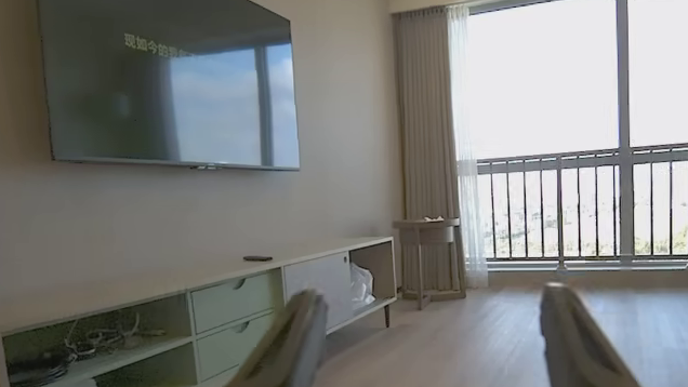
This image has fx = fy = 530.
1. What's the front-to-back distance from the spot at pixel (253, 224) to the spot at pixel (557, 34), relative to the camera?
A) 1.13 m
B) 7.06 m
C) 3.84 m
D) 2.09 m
A)
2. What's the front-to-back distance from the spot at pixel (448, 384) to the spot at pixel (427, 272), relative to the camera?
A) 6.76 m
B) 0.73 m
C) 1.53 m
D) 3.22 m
C)
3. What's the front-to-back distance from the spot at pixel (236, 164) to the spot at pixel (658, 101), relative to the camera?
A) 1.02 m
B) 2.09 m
A)
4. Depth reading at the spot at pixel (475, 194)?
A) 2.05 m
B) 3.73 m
B)
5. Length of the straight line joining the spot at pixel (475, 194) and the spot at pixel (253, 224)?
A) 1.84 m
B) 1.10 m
A)
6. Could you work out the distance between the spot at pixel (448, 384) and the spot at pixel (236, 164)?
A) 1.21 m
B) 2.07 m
A)
